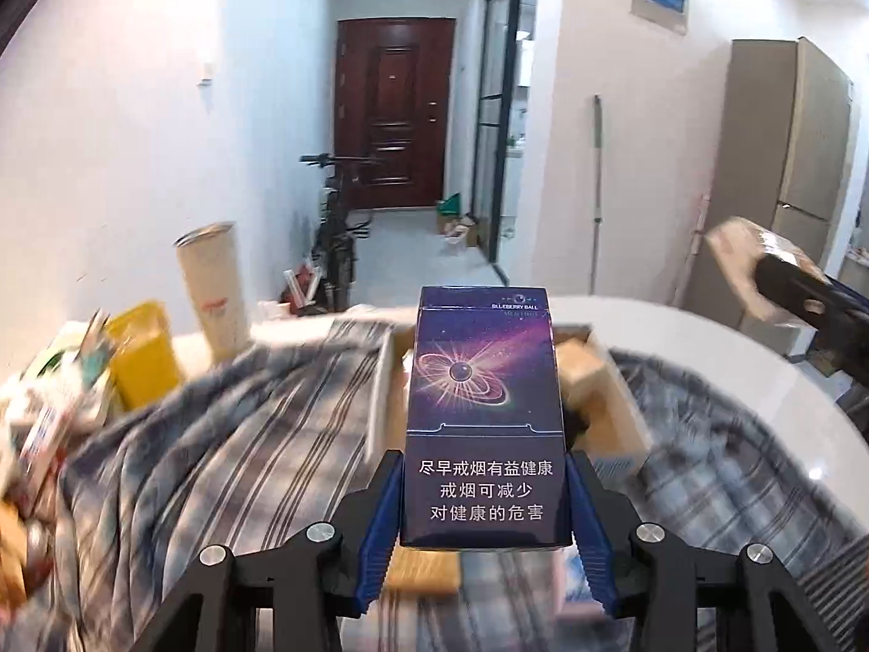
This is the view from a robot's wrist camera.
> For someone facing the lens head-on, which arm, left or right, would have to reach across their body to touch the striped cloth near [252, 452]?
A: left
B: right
A
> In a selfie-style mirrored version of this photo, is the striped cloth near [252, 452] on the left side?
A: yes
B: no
B
